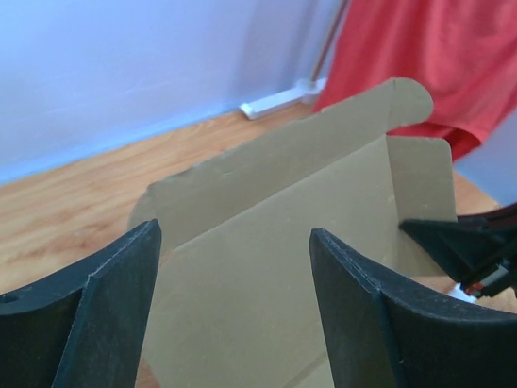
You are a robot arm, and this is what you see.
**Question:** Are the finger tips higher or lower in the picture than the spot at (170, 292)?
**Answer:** The finger tips are higher in the picture.

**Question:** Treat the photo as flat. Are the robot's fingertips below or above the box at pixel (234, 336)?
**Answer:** The robot's fingertips appear above the box at pixel (234, 336) in the photo.

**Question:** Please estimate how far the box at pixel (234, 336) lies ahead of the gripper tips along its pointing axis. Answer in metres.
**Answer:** 0.017 metres ahead.

